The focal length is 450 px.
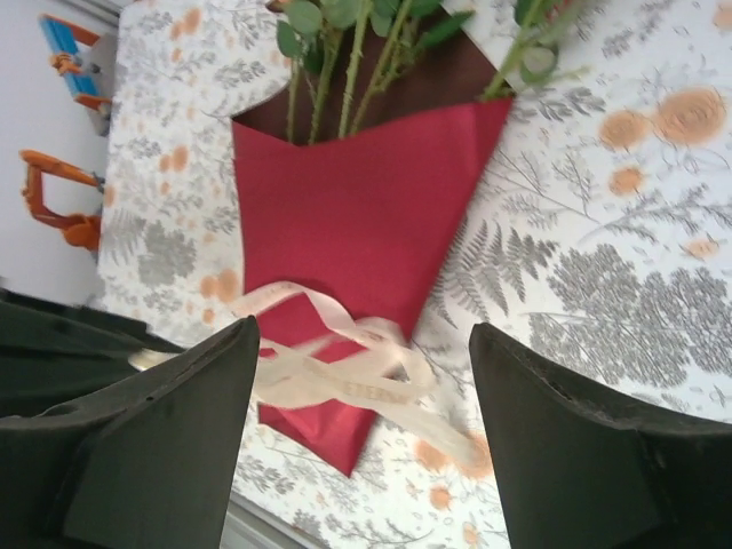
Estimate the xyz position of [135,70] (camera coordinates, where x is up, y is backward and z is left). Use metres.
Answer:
(0.341, -0.750, 0.392)

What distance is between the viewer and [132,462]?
0.234 feet

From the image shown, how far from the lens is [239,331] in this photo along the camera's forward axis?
5.12 inches

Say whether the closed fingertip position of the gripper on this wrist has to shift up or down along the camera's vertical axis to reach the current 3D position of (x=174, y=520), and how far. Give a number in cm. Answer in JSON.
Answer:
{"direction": "down", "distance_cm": 2.9}

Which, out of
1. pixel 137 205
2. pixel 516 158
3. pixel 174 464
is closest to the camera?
pixel 174 464

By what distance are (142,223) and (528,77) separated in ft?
2.00

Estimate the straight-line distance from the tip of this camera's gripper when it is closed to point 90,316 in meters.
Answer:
0.21

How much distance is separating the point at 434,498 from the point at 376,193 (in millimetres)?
280

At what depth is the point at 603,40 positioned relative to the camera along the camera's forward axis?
340mm

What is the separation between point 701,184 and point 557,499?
30.9 centimetres

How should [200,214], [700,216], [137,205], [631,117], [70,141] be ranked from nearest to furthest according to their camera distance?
[700,216] → [631,117] → [200,214] → [137,205] → [70,141]

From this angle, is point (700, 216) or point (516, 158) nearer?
point (700, 216)

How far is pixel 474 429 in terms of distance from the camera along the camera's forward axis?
387mm

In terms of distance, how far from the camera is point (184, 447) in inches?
3.59

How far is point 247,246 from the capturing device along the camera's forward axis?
0.49 metres

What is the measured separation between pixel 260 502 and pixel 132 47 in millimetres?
748

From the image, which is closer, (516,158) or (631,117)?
(631,117)

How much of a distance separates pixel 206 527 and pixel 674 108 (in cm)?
37.1

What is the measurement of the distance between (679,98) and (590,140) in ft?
0.20

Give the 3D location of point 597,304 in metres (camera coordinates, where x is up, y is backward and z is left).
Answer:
(-0.024, -0.335, -0.172)

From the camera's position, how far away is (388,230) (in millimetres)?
400

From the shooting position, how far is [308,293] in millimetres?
450

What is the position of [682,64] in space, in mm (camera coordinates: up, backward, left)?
(145, -311, -219)

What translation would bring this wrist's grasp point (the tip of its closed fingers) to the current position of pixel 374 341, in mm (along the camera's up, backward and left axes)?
(-43, -258, -7)

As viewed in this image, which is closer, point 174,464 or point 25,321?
point 174,464

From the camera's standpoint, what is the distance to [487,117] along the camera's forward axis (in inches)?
14.27

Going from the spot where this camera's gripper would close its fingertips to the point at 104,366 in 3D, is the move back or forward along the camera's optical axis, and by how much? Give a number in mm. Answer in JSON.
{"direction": "forward", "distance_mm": 85}
